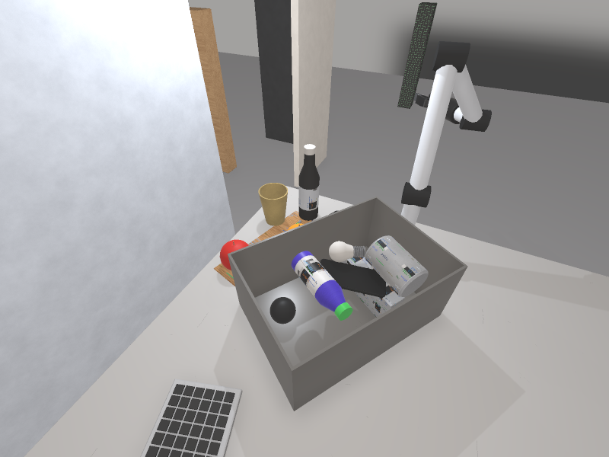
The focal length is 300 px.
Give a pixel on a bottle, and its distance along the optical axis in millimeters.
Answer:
(308, 186), 837 millimeters

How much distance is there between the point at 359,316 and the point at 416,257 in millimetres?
185

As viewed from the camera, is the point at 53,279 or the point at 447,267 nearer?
the point at 447,267

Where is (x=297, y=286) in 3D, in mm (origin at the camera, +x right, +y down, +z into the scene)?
(-18, 143, 733)

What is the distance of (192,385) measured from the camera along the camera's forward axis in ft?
1.809

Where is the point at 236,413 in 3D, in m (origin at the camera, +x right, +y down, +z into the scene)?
(-0.120, 0.325, 0.527)

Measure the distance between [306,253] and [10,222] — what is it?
1.975 feet

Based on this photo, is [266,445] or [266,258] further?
[266,258]

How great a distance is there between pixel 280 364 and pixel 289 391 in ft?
0.185

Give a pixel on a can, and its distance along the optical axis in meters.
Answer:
(396, 266), 0.574 meters

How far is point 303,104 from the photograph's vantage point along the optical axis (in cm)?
190.8

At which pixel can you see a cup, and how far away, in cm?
(274, 206), 84.0 cm

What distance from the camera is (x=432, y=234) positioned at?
2.880 feet

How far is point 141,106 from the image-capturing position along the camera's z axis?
2.585ft

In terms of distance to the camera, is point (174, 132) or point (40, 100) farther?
point (174, 132)

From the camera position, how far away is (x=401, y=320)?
54.8 cm

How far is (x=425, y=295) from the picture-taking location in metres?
0.535

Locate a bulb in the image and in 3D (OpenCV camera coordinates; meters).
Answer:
(345, 251), at (0.086, 0.049, 0.632)

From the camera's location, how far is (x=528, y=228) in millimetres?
1945

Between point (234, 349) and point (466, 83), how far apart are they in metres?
0.769

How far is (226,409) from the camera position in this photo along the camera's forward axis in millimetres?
520
